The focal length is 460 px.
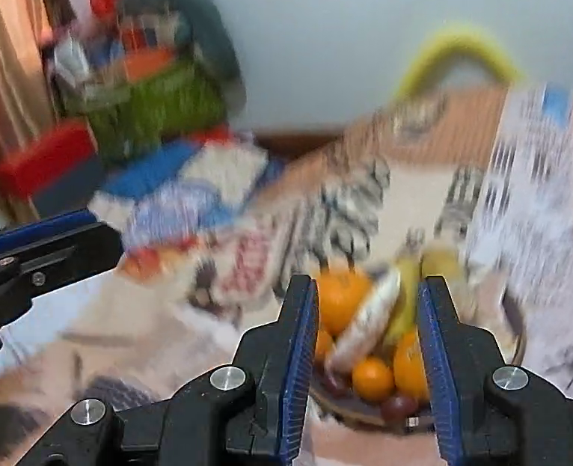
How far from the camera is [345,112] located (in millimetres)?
1701

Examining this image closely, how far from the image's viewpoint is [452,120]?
643mm

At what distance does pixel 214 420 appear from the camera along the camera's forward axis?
0.239 feet

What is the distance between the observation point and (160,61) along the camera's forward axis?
63.74 inches

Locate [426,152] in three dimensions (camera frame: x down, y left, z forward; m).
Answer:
(-0.110, -0.193, 0.617)

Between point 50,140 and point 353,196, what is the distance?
3.057 feet

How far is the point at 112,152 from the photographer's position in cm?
176.0

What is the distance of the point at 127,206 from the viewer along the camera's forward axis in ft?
3.52

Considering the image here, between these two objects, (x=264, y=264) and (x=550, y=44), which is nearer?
(x=264, y=264)

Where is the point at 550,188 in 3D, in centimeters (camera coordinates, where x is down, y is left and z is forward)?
(-5.1, -32.9, 51.3)

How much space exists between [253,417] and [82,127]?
1275 mm

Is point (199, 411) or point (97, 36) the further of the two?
point (97, 36)

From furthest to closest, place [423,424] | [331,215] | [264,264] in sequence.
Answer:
[331,215], [264,264], [423,424]

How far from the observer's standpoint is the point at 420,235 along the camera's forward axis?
0.51m

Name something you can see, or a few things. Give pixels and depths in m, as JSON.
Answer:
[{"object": "dark plate", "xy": [354, 414], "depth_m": 0.315}]

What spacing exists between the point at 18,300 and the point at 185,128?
1.67 meters

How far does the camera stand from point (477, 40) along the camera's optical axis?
1.29 meters

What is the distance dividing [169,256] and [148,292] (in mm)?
61
